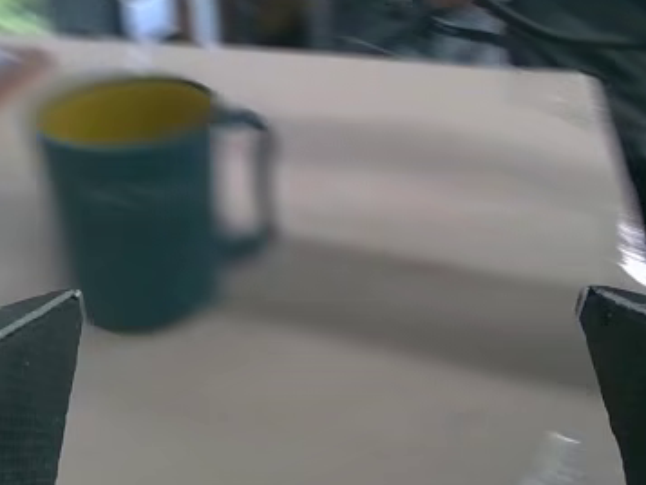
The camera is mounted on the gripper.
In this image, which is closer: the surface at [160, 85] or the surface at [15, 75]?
The surface at [160, 85].

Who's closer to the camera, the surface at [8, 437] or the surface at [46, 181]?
The surface at [8, 437].

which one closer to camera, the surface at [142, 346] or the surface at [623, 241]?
The surface at [142, 346].

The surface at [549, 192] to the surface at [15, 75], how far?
Roughly 41.9 centimetres.

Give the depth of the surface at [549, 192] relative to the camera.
Roughly 42.9 centimetres.

